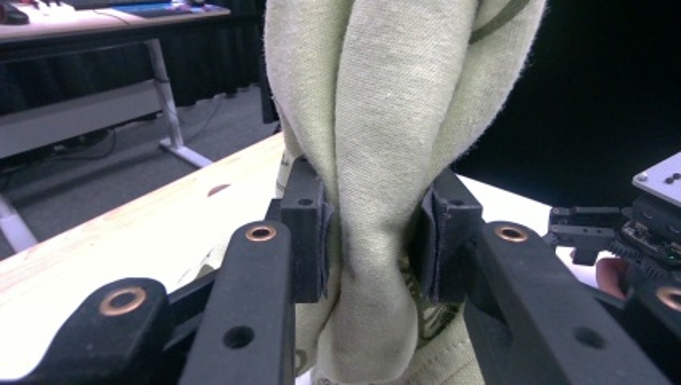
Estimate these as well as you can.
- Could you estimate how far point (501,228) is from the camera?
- ~7.9 centimetres
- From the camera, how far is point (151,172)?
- ~173.4 centimetres
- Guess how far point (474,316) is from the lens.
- ~8.0 centimetres
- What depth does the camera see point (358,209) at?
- ~8.5 centimetres
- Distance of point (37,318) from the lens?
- ~32.2 centimetres
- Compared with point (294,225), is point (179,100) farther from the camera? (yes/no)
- yes
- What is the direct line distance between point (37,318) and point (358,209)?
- ~38.9 centimetres
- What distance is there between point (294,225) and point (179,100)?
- ~242.5 centimetres
